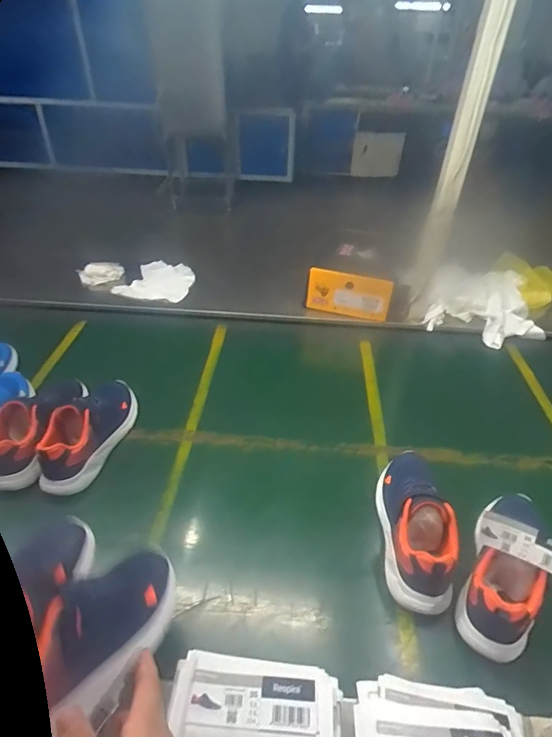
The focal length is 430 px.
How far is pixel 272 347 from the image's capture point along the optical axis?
3.737ft

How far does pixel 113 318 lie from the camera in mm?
1101

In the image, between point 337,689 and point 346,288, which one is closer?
point 337,689

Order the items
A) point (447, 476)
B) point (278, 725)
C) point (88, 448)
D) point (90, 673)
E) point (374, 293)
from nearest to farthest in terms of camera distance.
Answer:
point (90, 673), point (278, 725), point (88, 448), point (447, 476), point (374, 293)

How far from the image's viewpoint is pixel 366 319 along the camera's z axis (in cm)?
106.2

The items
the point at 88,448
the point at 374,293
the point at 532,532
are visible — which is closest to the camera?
the point at 532,532

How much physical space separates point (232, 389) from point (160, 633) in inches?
31.49

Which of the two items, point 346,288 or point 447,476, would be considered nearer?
point 447,476

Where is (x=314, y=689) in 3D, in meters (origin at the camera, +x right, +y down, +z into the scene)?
(0.039, 0.323, 0.433)

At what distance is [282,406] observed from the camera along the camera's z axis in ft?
4.096

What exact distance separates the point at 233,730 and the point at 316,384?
0.877m

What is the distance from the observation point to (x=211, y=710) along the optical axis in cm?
42.0

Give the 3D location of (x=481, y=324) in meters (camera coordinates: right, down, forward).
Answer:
(0.494, -0.106, 1.032)

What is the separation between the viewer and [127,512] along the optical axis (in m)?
0.665

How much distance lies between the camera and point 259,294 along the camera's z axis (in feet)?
3.941

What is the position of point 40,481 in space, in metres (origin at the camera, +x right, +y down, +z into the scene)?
(-0.369, 0.177, 0.672)

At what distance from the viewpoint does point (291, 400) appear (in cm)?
124.2

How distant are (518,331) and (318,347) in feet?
1.600

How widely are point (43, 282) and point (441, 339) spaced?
1053 millimetres

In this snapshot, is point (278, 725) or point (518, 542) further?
point (518, 542)

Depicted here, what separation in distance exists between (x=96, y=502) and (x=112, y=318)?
0.555 m

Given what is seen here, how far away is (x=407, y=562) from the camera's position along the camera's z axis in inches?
21.44

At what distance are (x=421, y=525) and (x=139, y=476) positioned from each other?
45.0 centimetres
